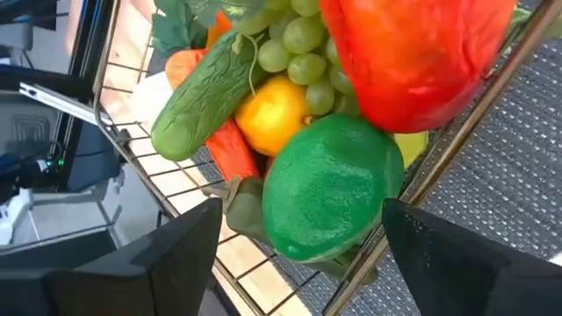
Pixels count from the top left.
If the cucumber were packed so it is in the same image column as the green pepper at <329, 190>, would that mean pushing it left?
no
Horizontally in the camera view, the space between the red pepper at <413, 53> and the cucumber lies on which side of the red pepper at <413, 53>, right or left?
left
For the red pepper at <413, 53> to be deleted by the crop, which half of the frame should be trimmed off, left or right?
right
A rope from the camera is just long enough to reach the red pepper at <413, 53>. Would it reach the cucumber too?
no
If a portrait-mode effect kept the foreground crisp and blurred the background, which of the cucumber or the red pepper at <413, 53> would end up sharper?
the red pepper
